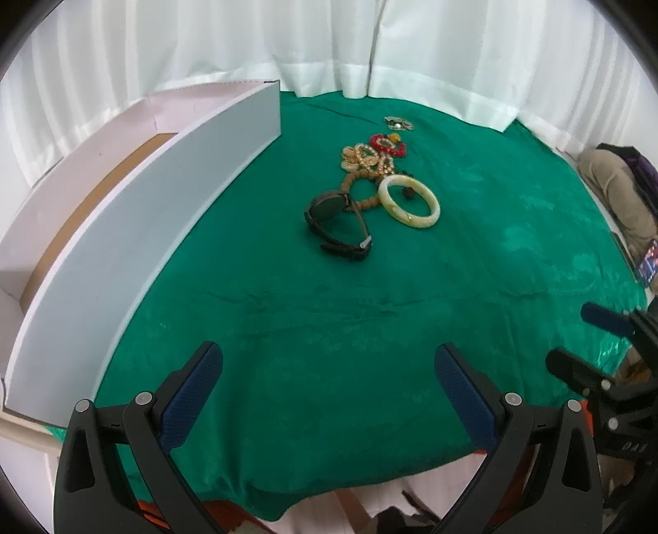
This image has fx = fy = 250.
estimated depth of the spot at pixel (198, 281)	212 millimetres
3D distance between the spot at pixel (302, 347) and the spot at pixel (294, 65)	578 millimetres
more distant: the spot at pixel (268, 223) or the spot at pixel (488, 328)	the spot at pixel (268, 223)
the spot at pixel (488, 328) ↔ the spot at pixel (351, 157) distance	283 millimetres
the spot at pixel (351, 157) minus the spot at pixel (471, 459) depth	204 millimetres
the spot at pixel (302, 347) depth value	183 millimetres
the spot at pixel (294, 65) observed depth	428 millimetres
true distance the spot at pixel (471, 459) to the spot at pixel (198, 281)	281 millimetres
